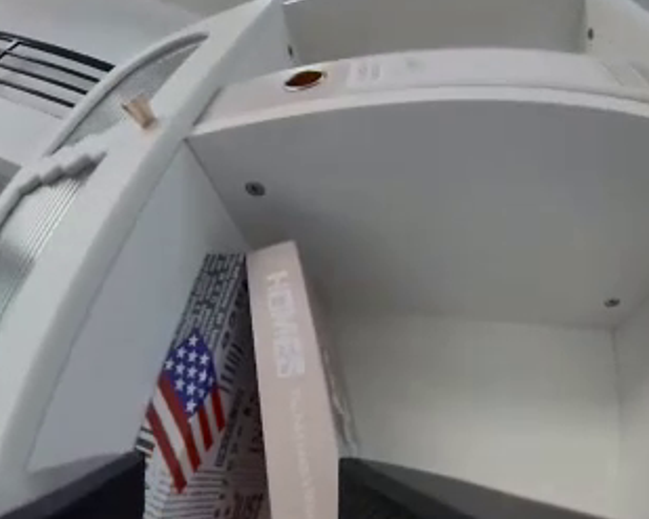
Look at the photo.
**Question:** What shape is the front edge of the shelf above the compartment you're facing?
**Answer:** It is a long, gently curved arc.

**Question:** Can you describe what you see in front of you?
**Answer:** I'm looking into a white shelving unit with curved edges and visible screws. Two book-like items stand against the left side of one compartment, and the rest of that compartment looks empty. The dark tips of my gripper show along the bottom of the view.

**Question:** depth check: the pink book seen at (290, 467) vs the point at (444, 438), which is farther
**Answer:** The point at (444, 438).

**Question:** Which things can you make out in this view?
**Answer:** I can see a white shelving unit, a pale pink book-like item, another item with an American flag design, some screws and my dark gripper tips.

